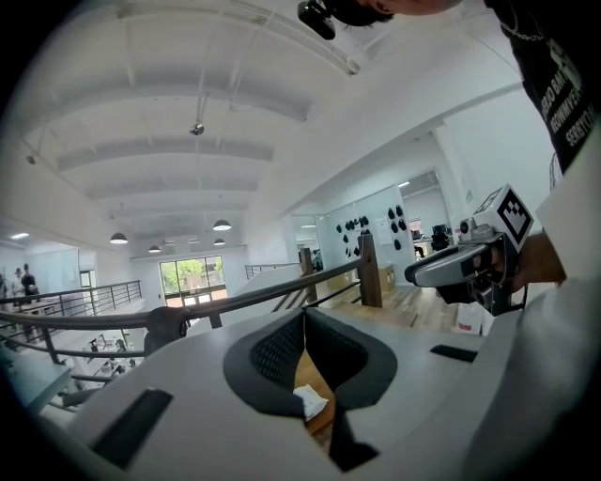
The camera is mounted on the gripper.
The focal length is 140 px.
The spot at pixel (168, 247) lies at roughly 3.648 metres from the camera.
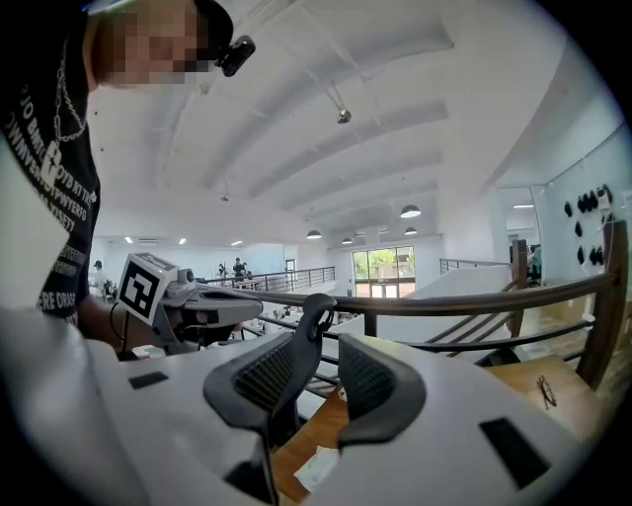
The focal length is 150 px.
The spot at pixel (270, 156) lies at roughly 2.351 metres from the camera.
